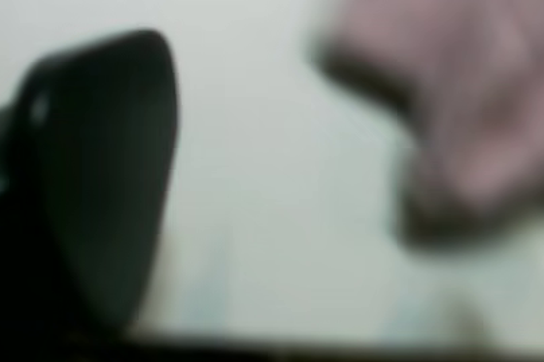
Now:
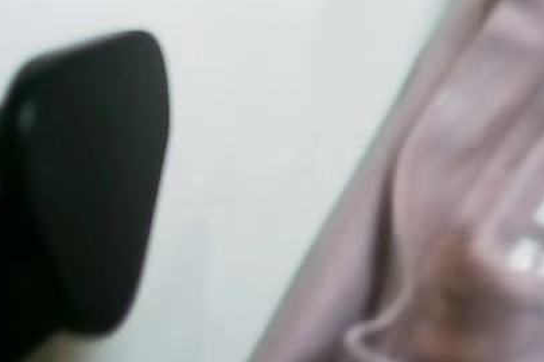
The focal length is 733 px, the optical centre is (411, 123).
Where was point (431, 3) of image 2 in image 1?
out of view
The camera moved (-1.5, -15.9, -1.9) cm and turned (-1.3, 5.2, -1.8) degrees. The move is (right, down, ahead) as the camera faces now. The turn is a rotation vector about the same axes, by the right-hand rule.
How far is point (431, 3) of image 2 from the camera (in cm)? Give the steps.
Same point in image 1: out of view, so can't triangulate
Depth by eye ~ 19.9 cm
